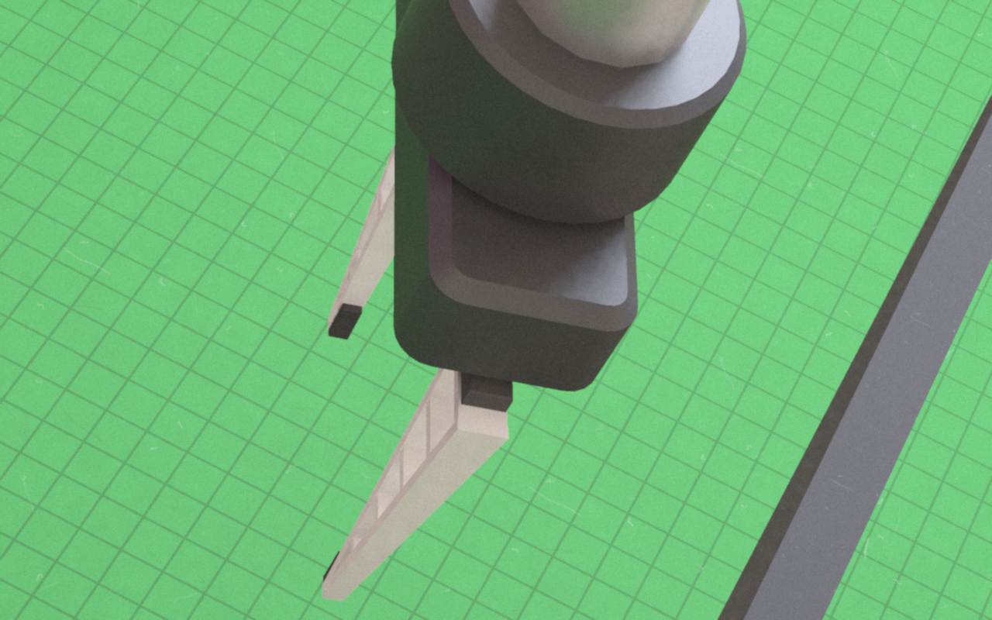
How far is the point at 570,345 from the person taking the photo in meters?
0.712

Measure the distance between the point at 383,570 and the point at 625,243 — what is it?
117.4 centimetres

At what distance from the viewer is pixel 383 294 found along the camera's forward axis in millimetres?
2006

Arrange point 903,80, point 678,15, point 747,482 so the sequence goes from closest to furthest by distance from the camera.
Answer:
point 678,15 → point 747,482 → point 903,80

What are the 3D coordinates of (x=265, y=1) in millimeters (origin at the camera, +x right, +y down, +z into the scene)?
(-156, -208, 2140)

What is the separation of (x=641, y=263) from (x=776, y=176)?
0.447 feet

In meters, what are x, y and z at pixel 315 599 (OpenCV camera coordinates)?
(-0.106, 0.170, 1.853)

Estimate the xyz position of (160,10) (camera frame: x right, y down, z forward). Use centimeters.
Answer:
(-22.4, -20.0, 211.3)

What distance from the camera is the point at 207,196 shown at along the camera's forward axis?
202.3 cm

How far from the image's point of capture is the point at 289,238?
6.617ft

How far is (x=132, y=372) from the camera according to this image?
192.4cm

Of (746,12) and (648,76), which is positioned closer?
(648,76)

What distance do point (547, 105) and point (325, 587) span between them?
196mm

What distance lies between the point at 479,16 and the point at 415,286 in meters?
0.065

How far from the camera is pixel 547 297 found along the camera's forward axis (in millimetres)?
703

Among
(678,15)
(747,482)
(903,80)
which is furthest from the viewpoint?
(903,80)

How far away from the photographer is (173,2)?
212.0cm

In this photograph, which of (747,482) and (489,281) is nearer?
(489,281)

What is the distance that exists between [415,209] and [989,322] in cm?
143.2

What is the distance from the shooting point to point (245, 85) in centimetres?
208.9

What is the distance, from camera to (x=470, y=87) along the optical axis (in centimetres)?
69.0

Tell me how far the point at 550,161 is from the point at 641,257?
1384 mm

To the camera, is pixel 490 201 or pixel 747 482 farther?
pixel 747 482
